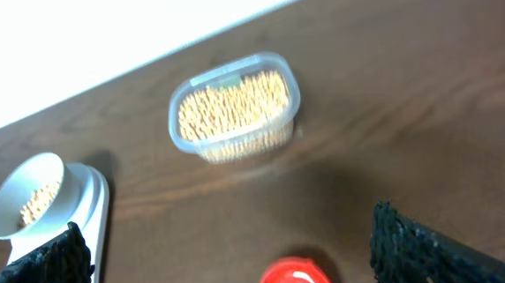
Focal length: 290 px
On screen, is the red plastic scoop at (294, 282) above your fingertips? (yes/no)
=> No
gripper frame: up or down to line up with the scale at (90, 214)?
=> Down
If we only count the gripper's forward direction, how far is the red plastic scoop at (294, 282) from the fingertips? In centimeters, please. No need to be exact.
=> 11 cm
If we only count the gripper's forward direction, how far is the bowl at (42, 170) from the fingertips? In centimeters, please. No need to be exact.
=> 29 cm
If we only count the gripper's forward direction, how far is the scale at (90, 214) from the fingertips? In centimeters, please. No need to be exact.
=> 24 cm
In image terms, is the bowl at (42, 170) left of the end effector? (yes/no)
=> Yes
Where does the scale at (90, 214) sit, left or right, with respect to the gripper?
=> Left
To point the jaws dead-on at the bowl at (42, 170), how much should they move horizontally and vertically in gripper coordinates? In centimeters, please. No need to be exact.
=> Left: 26 cm; down: 14 cm
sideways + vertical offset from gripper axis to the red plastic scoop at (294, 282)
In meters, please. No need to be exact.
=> Right: 0.07 m; down: 0.15 m
